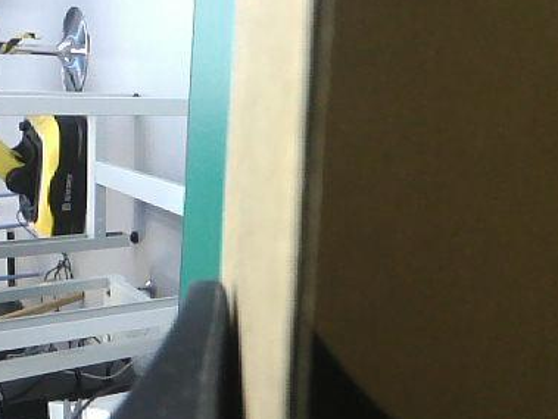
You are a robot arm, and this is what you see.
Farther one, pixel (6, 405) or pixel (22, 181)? pixel (22, 181)
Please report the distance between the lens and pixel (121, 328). 2.03 metres
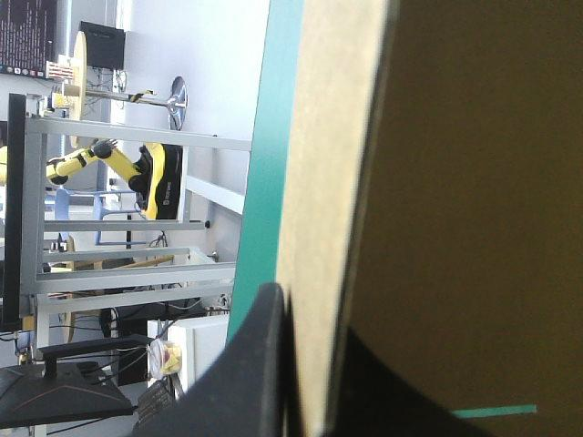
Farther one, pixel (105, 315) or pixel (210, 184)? pixel (210, 184)
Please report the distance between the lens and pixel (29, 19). 4.23 metres
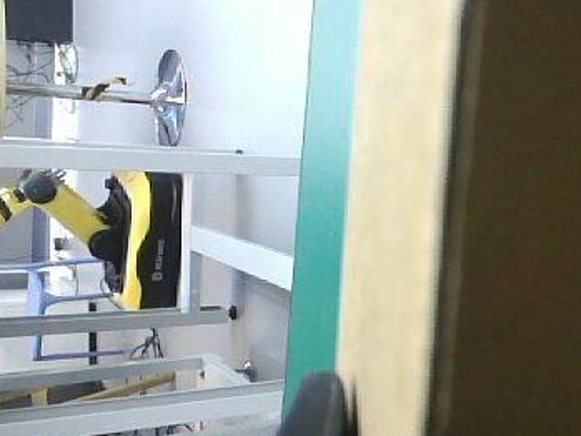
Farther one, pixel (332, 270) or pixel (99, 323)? pixel (99, 323)
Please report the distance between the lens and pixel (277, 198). 2.59 metres
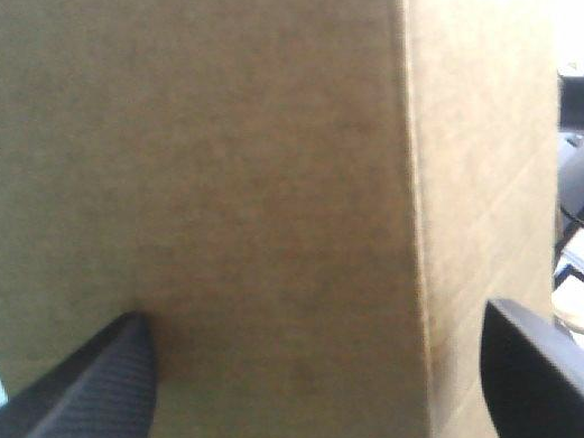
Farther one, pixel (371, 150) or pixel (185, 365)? pixel (185, 365)
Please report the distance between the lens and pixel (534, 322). 0.10 metres
